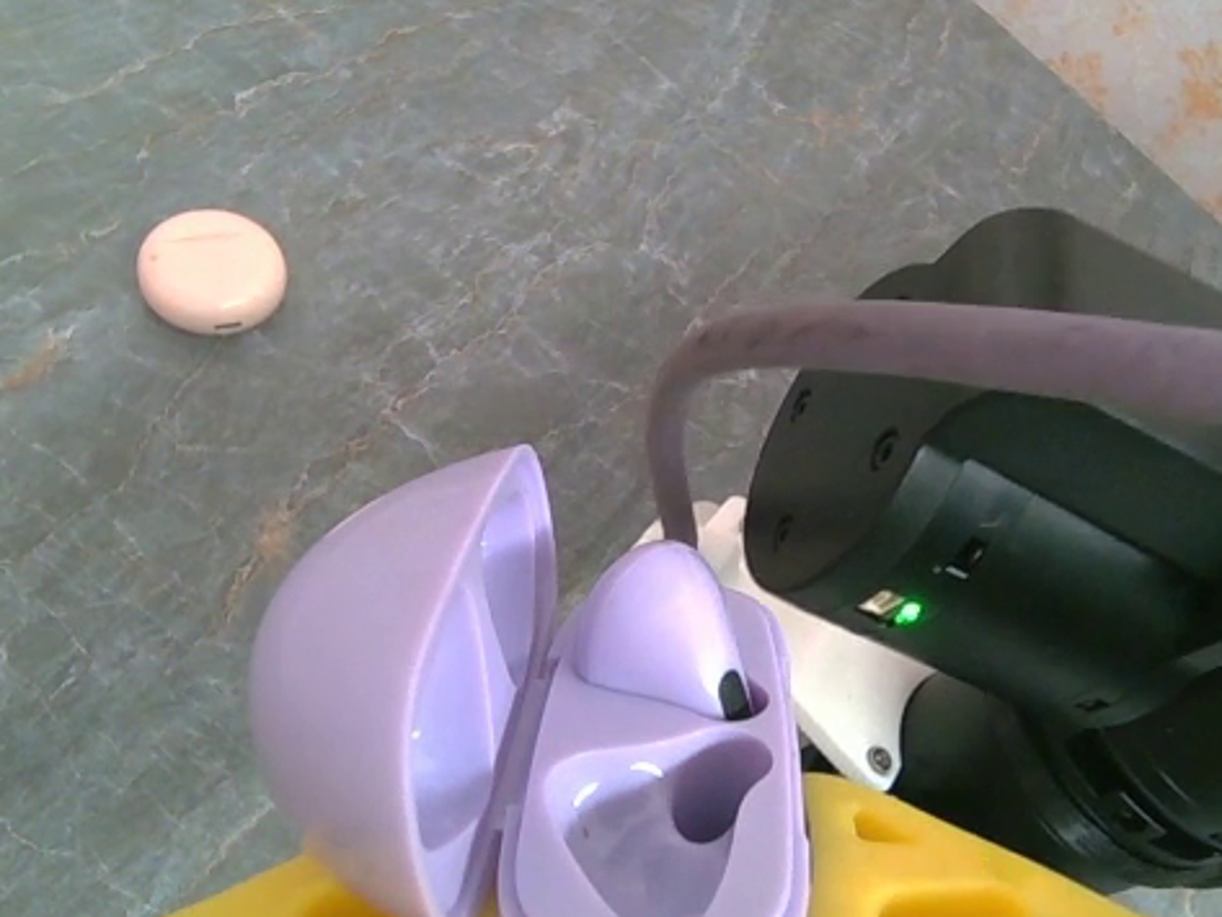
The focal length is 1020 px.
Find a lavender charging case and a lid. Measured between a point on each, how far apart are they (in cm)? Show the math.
Lavender charging case: pixel (445, 763), depth ≈ 6.6 cm
Lid: pixel (401, 641), depth ≈ 6.4 cm
Offset in the image plane ≈ 0.9 cm
Depth offset = 6.6 − 6.4 = 0.2 cm
Straight-line distance = √(offset in the image plane² + depth offset²) = √(0.9² + 0.2²) = 0.9 cm
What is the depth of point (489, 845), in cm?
6.8
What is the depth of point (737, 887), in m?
0.06
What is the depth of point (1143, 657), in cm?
14.9
